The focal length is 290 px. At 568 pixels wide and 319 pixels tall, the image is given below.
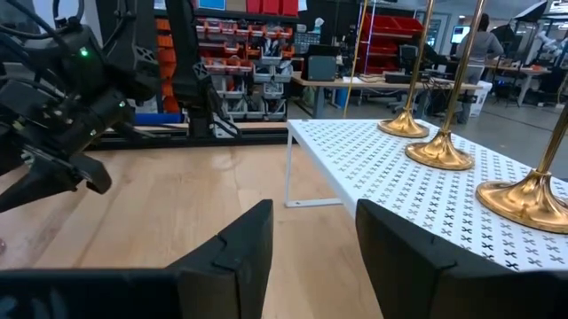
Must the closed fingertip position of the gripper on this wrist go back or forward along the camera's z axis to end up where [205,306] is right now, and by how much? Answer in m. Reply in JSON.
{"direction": "back", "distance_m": 0.066}

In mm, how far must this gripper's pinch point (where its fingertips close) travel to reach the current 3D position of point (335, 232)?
306

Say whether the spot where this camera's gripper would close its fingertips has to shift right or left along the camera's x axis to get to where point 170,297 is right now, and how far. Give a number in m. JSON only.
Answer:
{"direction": "left", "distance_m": 0.025}

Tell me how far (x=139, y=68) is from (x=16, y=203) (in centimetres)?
22.7

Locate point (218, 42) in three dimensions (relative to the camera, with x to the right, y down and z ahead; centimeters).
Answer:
(-48.6, -87.1, 208.9)

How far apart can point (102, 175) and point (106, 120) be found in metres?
0.087

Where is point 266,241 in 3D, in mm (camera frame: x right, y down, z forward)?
(-6, 24, 87)

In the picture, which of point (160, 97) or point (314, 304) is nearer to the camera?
point (314, 304)

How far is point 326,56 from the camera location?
214.9cm

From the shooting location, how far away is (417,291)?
65 mm

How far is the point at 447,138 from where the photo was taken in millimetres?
293

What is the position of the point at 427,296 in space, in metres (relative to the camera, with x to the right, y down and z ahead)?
(0.030, 0.029, 0.061)

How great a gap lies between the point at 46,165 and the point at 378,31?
4.458 m

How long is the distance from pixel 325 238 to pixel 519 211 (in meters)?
0.227

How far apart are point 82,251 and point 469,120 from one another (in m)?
4.363

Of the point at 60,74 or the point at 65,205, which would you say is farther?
the point at 65,205

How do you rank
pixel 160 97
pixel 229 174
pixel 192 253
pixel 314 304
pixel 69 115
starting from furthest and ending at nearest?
1. pixel 160 97
2. pixel 229 174
3. pixel 69 115
4. pixel 314 304
5. pixel 192 253

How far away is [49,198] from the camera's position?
16.97 inches

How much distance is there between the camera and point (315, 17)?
349.4 cm

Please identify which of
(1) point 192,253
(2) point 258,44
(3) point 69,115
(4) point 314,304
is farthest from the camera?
(2) point 258,44

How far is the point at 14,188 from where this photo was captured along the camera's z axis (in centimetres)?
31.5

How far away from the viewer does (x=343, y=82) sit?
86.19 inches

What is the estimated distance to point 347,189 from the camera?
228 millimetres

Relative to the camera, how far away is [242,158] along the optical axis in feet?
2.018

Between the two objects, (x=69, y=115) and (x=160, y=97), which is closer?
(x=69, y=115)

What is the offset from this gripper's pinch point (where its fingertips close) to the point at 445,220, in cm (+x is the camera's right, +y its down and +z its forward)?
(9.9, 2.2, 8.7)

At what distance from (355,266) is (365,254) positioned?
0.891ft
